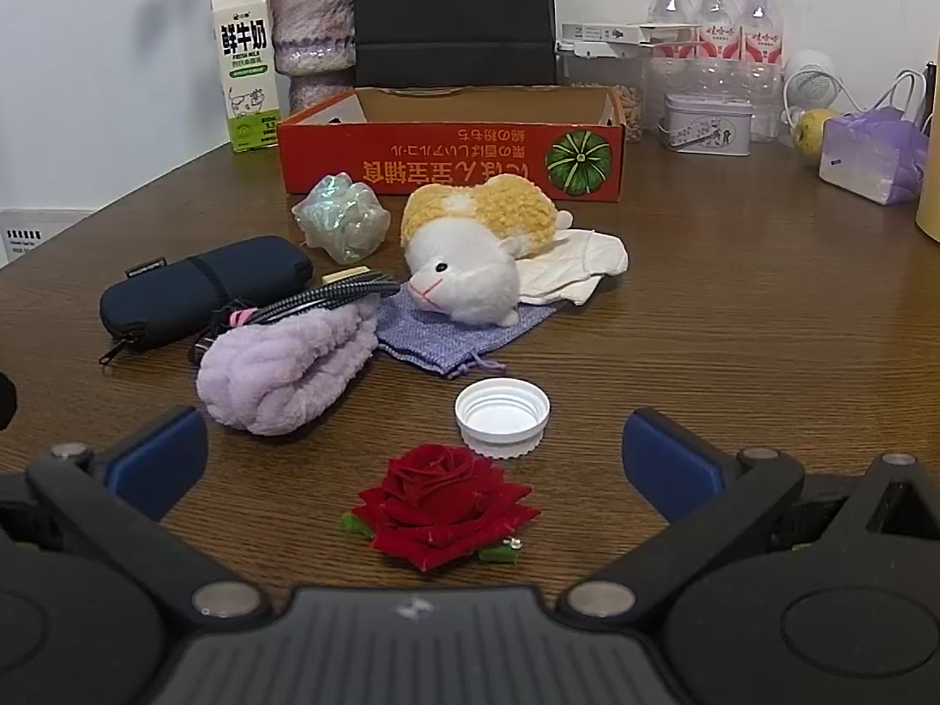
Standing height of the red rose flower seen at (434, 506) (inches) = 1.4
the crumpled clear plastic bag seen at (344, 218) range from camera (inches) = 17.2
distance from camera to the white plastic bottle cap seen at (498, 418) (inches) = 10.4
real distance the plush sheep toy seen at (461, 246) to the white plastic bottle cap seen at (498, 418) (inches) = 4.7
